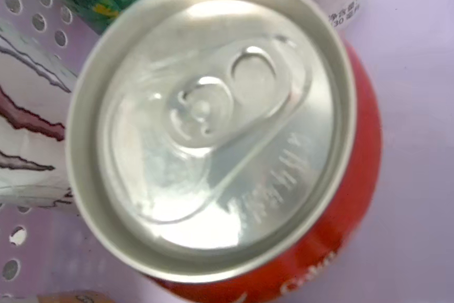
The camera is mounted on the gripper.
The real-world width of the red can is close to 0.063 meters.
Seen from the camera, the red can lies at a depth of 0.064 meters.
